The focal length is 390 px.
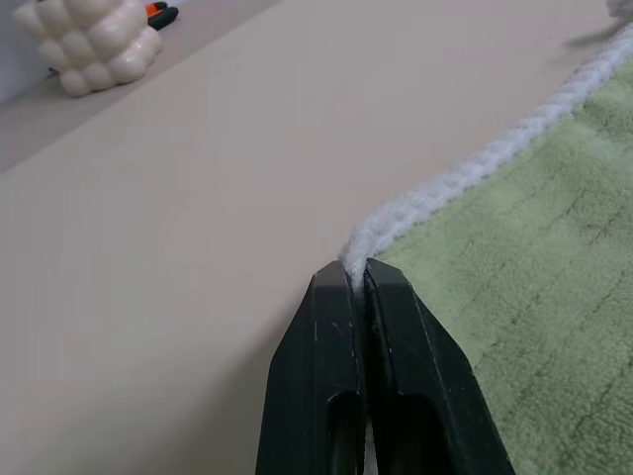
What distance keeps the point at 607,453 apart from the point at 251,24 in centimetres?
41.0

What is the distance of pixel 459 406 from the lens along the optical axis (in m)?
0.057

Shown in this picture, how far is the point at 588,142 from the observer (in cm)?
12.8

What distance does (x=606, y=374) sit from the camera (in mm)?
81

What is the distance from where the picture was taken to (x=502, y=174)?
0.414 ft

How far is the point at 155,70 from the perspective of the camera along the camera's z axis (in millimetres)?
370

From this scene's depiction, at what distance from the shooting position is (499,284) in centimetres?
10.1

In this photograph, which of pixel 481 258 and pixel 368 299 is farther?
pixel 481 258

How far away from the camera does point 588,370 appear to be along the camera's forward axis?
3.22 inches

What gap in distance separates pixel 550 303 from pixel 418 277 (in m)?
0.032

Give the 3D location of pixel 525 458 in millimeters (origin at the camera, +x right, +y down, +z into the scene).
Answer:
(40, 42, 74)

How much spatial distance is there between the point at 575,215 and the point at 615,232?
0.011 meters

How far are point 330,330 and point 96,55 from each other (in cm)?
40.0

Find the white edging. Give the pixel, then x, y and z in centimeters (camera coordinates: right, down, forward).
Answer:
(466, 172), at (4.9, -2.2, 12.6)

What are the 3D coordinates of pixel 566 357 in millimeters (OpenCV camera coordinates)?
(55, 26, 85)

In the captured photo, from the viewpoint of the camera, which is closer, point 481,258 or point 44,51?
point 481,258

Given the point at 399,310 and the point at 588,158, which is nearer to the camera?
the point at 399,310

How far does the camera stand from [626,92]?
139mm
